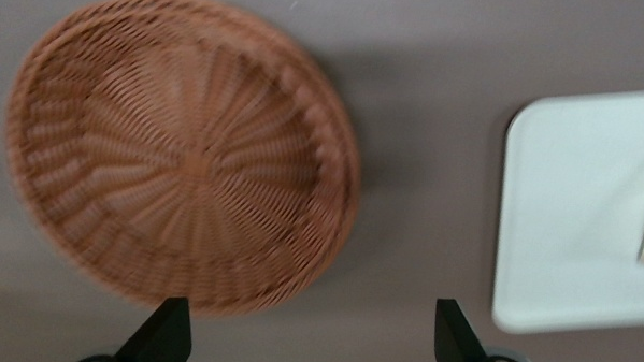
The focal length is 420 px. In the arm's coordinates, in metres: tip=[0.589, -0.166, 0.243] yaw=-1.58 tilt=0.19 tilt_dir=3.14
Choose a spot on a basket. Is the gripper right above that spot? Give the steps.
Basket: pixel (177, 155)
Where the gripper would land: (330, 149)
Gap right in the picture ≈ -0.144 m
Gap up in the picture ≈ -0.014 m
Picture right, in the arm's axes = (cos(yaw), sin(yaw)) = (cos(-1.58), sin(-1.58)) = (-0.009, -1.000)
Picture up, in the arm's axes = (-sin(yaw), cos(yaw)) = (1.000, -0.009)
Move = gap right × picture right + gap up × picture up = -0.144 × (-0.009, -1.000) + (-0.014) × (1.000, -0.009) = (-0.013, 0.144) m
Target = tip + move = (0.589, -0.166) + (-0.013, 0.144) = (0.576, -0.022) m
Distance to move = √((-0.013)² + 0.144²) = 0.145 m
Lined up (within 0.02 m)? 0.145 ≥ 0.02, so no
